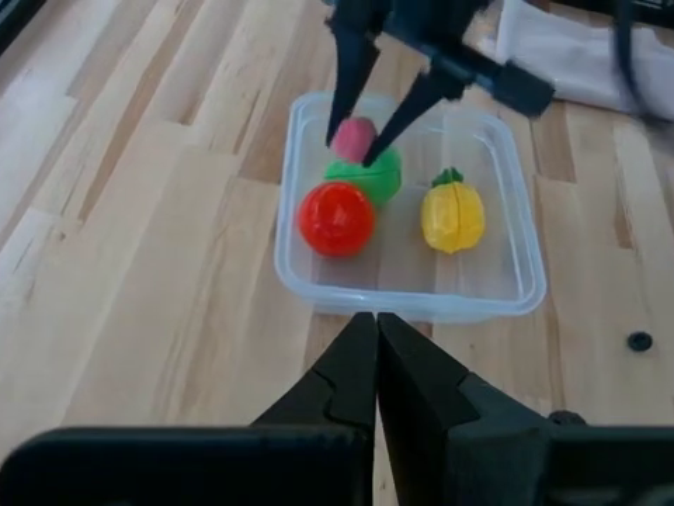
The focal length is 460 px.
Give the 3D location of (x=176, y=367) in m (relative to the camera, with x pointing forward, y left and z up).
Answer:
(0.301, 0.106, -0.076)

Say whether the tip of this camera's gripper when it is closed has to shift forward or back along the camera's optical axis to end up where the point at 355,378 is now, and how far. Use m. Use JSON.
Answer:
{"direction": "back", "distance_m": 0.038}

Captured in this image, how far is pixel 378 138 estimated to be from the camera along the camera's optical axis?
0.318 meters

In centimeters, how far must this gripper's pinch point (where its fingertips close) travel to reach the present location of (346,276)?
24.1

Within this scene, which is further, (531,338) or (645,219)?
(645,219)

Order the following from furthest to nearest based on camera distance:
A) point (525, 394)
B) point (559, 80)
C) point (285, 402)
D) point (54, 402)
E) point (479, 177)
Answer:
point (559, 80), point (479, 177), point (525, 394), point (54, 402), point (285, 402)

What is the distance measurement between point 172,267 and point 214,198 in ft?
0.225

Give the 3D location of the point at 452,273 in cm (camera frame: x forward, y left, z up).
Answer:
(36.4, -9.3, -1.6)

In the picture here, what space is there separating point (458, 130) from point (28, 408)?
41.4 cm

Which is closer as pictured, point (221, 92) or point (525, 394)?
point (525, 394)

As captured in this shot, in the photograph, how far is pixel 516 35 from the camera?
0.517 meters

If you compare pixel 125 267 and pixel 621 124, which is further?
pixel 621 124

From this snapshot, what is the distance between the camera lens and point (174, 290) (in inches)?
12.87

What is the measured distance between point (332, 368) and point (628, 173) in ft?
1.595

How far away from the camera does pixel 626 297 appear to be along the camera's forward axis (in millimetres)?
373

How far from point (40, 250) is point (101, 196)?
6.0 centimetres

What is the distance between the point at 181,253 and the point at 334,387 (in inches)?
11.75

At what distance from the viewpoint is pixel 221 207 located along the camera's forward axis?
367 mm

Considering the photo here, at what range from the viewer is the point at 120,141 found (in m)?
0.387

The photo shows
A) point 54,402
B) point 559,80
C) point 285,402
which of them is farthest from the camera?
point 559,80

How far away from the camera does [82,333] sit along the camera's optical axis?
0.303m

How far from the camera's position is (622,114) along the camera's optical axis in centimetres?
49.8

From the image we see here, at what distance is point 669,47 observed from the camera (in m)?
0.591

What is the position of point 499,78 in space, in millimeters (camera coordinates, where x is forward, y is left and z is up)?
(287, -103, 111)

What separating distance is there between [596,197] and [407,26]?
26.5 cm

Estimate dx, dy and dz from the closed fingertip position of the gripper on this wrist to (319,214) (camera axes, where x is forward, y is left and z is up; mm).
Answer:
(217, 24, 48)

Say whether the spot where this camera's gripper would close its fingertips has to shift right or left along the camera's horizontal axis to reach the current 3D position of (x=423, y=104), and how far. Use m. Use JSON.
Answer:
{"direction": "right", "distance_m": 0.047}
